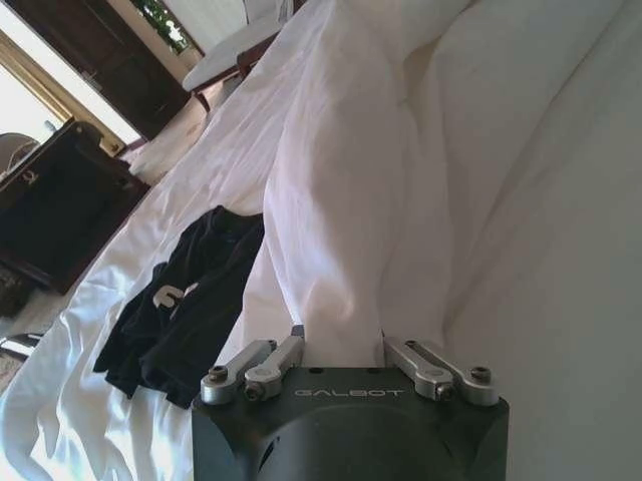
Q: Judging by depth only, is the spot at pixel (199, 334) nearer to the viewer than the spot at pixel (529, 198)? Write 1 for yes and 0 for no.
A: 0
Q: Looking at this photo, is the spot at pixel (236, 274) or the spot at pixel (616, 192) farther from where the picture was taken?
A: The spot at pixel (236, 274)
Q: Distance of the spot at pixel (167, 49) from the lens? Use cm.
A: 498.9cm
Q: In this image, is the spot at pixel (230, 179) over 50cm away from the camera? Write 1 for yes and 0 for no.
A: 1
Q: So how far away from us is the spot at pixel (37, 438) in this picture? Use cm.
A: 67.3cm
